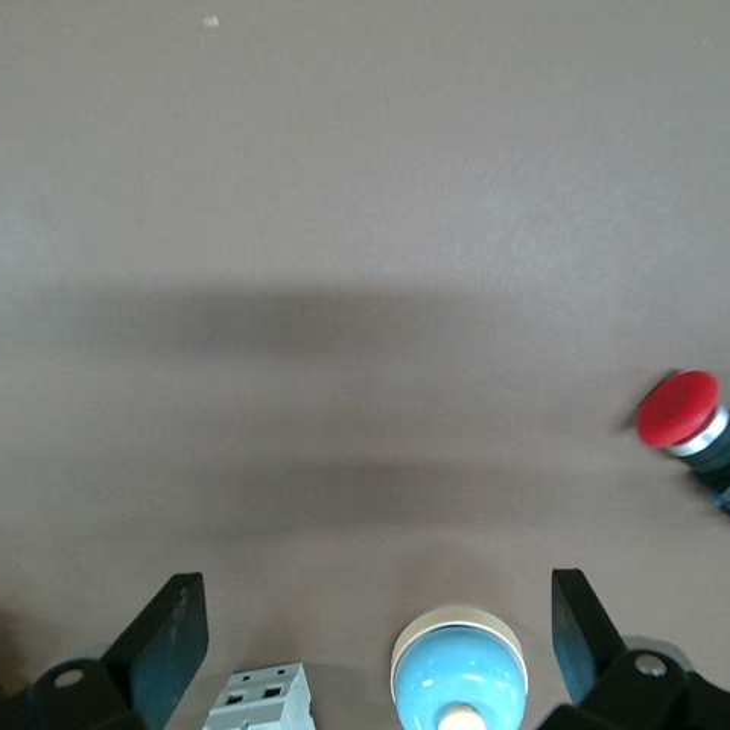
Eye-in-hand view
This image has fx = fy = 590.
[request] To grab the glossy round blue bell near (460, 677), do I steer left or right?
A. left
B. right
[reply] B
[request] How far in front of the end effector tip, along its axis, is the glossy round blue bell near (460, 677)?
A. 6.0 in
B. 2.9 in
[reply] B
